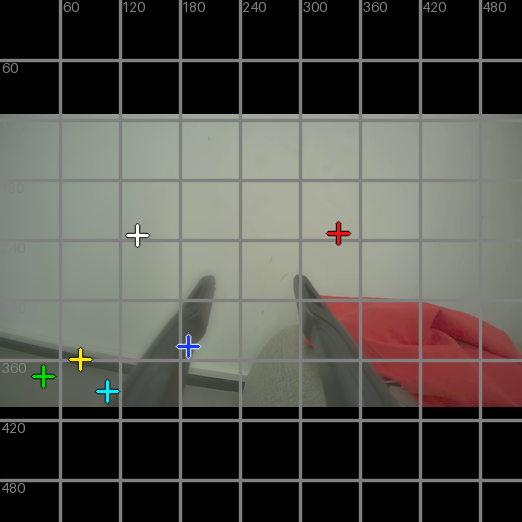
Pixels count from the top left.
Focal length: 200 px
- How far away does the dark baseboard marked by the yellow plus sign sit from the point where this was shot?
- 49.3 cm
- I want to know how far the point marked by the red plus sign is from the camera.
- 38.2 cm
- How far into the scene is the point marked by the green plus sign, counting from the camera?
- 44.9 cm
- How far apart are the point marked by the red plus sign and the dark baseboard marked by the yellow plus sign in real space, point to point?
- 69.5 cm
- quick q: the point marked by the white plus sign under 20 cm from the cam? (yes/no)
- no
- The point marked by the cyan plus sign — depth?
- 45.4 cm
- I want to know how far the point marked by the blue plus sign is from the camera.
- 7.9 cm
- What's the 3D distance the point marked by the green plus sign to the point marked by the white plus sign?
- 43.3 cm
